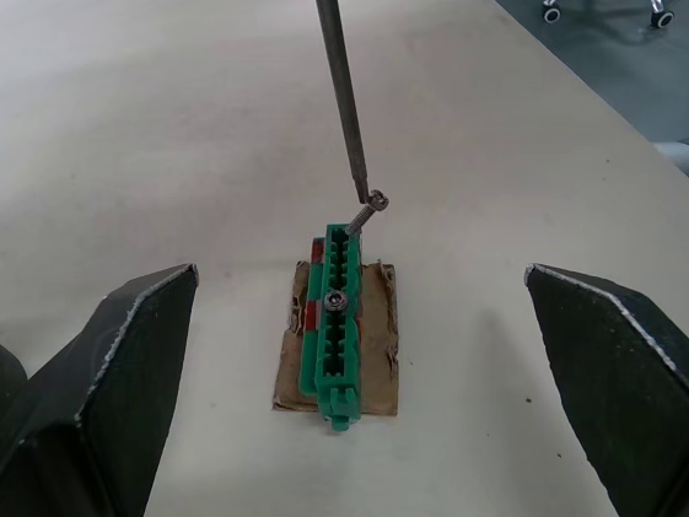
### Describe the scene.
A green plastic strip with slots and reddish patches sits on a piece of brown cardboard on a pale tabletop. One screw stands in the strip, and another leans at its far end by the tip of a thin metal rod. Dark gripper jaws show at both sides, and wheels are visible on the grey floor beyond the table.

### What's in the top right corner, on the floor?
Caster wheels

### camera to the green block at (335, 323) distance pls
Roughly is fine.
Approximately 4 inches.

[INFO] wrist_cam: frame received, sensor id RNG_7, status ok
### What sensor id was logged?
RNG_7

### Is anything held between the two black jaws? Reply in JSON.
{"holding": null, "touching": null}

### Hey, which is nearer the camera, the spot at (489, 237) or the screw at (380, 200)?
The screw at (380, 200), by the look of it.

